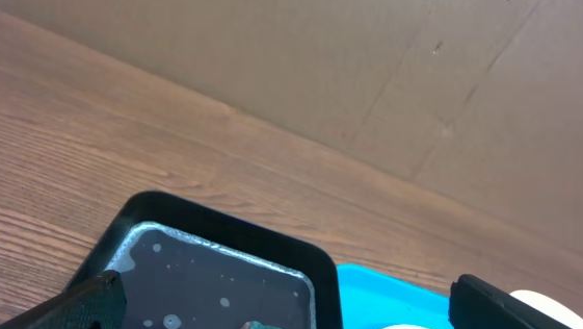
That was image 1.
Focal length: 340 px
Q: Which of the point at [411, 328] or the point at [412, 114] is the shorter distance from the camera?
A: point at [411, 328]
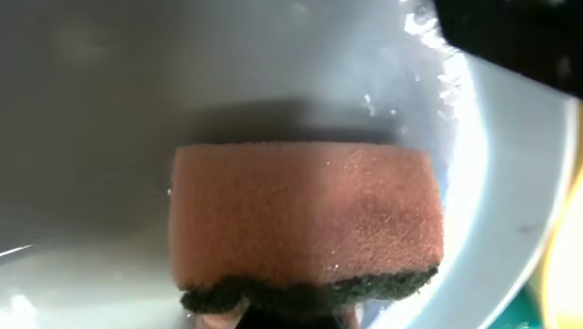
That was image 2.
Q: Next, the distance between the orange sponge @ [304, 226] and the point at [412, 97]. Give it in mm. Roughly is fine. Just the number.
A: 38
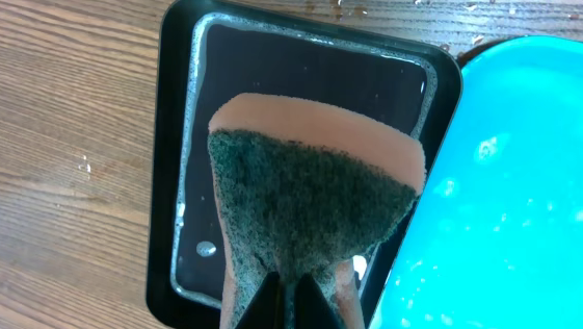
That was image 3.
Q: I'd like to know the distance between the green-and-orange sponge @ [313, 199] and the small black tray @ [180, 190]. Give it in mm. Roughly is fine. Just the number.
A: 223
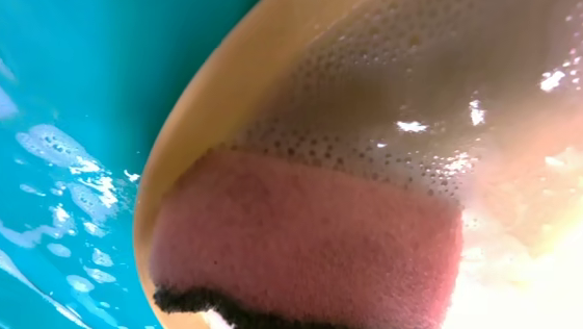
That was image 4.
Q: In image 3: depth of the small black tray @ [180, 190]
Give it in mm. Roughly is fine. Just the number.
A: 288
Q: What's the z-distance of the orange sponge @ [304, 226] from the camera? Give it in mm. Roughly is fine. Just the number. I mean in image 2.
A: 59
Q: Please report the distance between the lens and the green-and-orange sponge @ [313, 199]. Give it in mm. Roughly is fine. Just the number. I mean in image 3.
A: 90
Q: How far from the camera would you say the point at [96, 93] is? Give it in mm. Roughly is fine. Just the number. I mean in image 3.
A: 283
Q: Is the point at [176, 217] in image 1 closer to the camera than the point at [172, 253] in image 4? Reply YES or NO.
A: NO.
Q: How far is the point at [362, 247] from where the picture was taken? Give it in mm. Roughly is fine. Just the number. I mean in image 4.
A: 70
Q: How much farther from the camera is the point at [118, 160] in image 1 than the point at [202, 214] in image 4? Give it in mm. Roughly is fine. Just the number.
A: 294
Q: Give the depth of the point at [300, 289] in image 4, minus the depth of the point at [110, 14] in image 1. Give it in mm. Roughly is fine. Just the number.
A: -480
